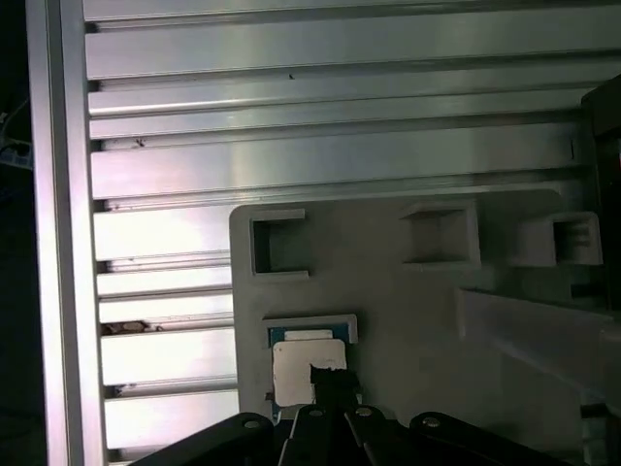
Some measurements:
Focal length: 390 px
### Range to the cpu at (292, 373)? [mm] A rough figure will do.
roughly 225 millimetres

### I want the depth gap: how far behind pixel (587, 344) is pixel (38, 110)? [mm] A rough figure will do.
roughly 115 millimetres

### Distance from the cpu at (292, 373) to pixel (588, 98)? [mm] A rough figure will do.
roughly 253 millimetres

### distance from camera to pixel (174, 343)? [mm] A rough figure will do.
roughly 245 millimetres

